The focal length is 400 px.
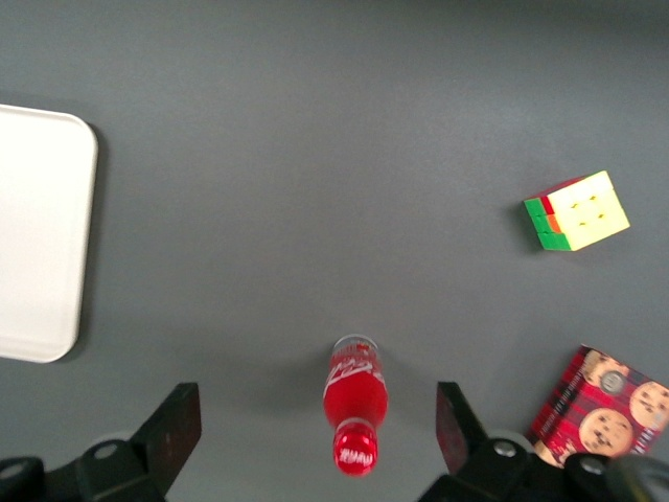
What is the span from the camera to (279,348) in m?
0.434

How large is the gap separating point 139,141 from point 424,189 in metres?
0.309

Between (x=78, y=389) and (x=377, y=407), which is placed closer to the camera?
(x=377, y=407)

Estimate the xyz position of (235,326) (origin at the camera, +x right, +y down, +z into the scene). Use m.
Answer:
(-0.112, 0.082, 0.435)

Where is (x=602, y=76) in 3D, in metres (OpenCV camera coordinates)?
(0.271, -0.180, 0.411)

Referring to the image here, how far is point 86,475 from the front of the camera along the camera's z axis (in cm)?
9.0

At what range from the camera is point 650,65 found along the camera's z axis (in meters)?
0.409

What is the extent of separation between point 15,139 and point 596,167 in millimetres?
619

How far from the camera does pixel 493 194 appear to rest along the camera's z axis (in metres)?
0.419

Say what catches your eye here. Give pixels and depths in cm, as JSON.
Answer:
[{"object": "bottle", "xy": [355, 402], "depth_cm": 29.1}, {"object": "cookie box", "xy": [598, 408], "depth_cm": 38.5}]

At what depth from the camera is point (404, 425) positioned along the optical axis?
1.419 feet

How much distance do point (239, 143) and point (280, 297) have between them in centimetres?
16.9

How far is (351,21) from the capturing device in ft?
1.371

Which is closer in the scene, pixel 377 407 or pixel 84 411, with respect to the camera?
pixel 377 407

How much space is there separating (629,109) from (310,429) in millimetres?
475

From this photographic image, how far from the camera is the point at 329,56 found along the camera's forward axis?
0.420m

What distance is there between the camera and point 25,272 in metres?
0.437

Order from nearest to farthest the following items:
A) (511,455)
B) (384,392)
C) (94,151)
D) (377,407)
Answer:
1. (511,455)
2. (377,407)
3. (384,392)
4. (94,151)
